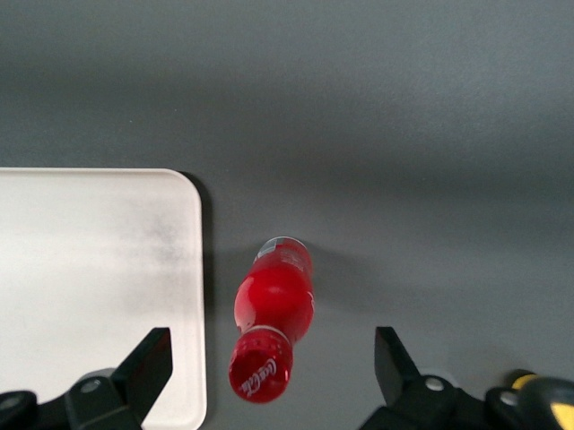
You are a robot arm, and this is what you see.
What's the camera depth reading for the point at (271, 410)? 34.6 centimeters
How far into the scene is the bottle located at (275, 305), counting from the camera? 18.8 centimeters
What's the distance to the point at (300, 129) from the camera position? 31.1 centimeters
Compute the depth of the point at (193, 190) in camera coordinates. 31.0 centimeters
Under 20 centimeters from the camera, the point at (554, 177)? No
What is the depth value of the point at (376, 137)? 31.1 centimeters
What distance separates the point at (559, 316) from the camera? 33.1 centimeters
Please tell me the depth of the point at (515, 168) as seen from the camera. 31.3 centimeters
